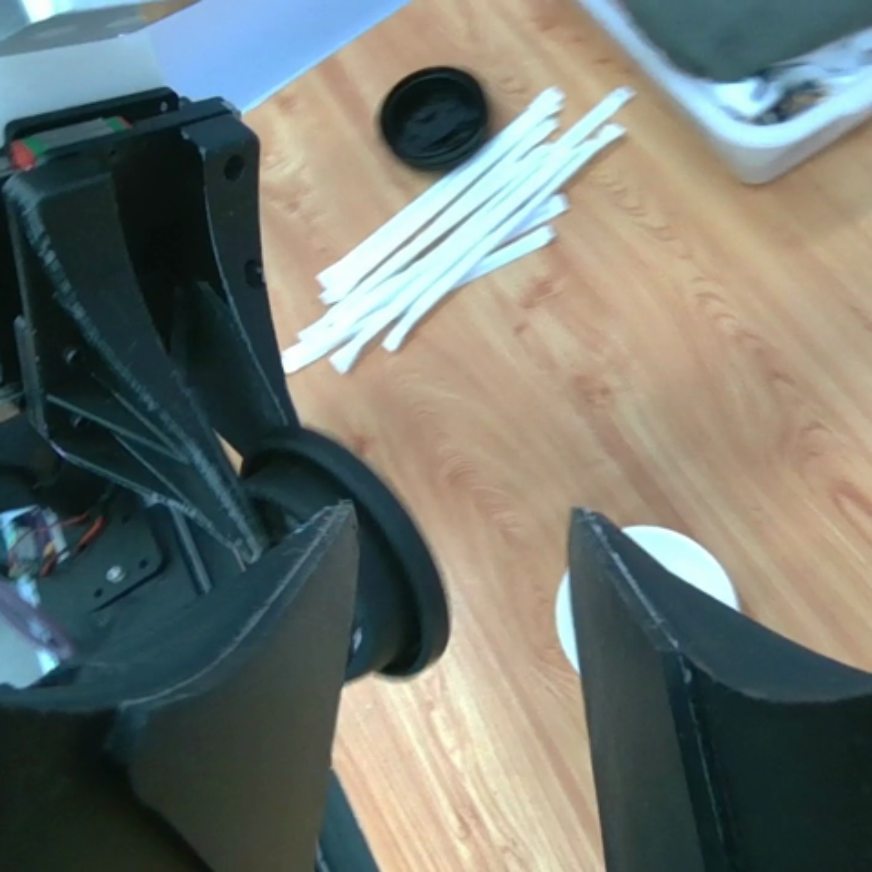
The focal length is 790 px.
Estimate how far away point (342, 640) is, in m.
0.139
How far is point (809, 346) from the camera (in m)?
0.510
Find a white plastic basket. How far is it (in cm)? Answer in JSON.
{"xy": [765, 149], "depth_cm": 45.3}
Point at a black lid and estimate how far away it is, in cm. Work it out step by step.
Location: (436, 108)
Endpoints: (380, 118), (487, 118)
Span in the image = 487 - 380 = 107 px
Real span ~ 8.9 cm
Depth = focal length * real span / span in the image = 790 * 8.9 / 107 = 65.7 cm
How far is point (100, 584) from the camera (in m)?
0.572
